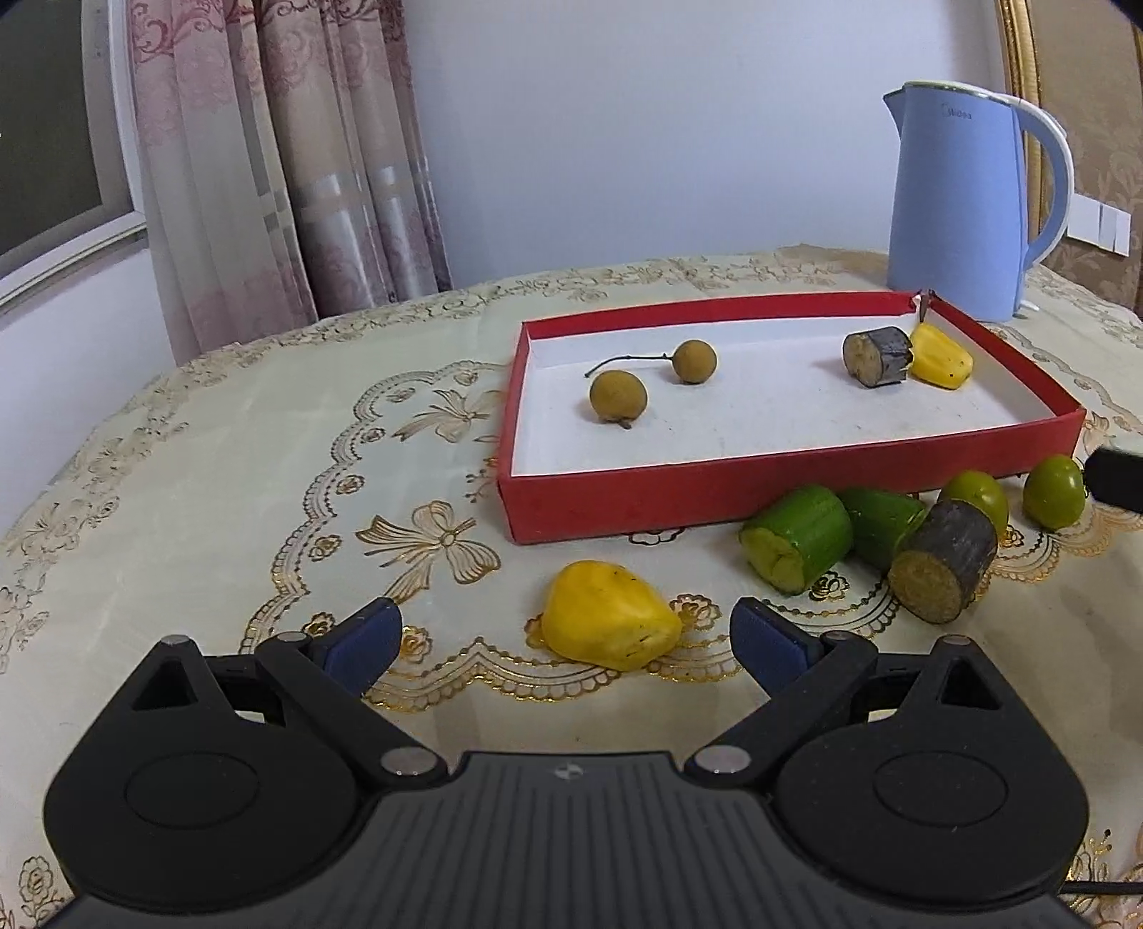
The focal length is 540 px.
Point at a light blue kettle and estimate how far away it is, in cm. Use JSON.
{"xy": [958, 240], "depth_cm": 36.4}
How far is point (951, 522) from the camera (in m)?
0.155
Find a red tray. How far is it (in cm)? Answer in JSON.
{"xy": [779, 346], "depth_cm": 34.9}
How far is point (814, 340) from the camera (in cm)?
35.4
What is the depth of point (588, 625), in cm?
16.2
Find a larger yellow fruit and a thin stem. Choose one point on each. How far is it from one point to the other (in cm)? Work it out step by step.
Larger yellow fruit: pixel (605, 617), depth ~ 16.2 cm
Thin stem: pixel (629, 356), depth ~ 36.2 cm
Gap across the image ~ 13.0 cm
Depth gap = 36.2 - 16.2 = 20.0 cm
Distance = sqrt(gap across the image**2 + depth gap**2) = sqrt(13.0**2 + 20.0**2) = 23.9 cm
